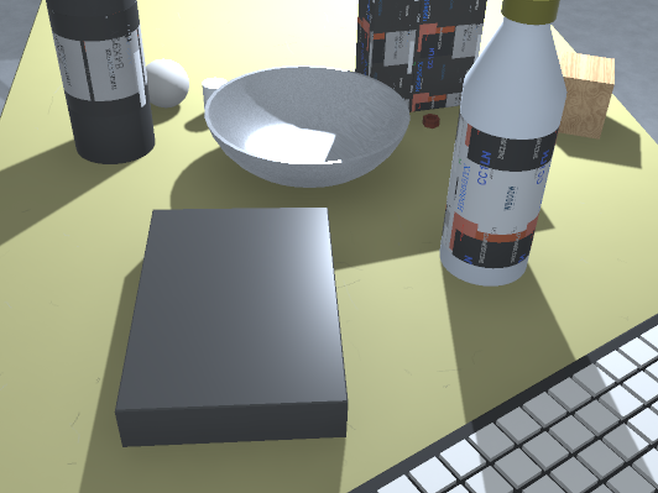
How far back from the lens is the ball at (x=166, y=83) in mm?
655 mm
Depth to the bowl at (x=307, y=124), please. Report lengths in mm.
653 mm
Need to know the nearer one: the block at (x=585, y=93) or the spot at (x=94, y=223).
the spot at (x=94, y=223)
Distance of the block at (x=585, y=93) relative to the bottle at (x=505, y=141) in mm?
238 mm
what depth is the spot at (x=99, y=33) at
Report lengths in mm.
548 mm
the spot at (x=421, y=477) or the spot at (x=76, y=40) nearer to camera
the spot at (x=421, y=477)
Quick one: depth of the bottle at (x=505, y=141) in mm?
443 mm
